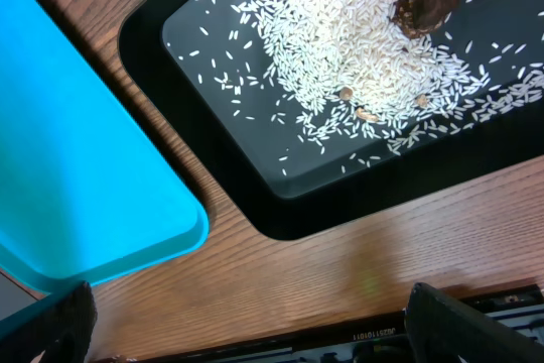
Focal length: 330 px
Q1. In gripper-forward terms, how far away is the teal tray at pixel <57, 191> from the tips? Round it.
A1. 22 cm or so.

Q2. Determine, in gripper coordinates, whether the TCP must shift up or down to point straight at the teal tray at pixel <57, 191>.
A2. It's down.

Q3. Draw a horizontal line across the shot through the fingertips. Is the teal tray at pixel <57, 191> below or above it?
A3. The teal tray at pixel <57, 191> appears above the fingertips in the shot.

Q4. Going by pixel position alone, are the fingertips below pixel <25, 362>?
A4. No.

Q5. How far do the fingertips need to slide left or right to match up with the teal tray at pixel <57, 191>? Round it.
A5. 19 cm left, approximately.

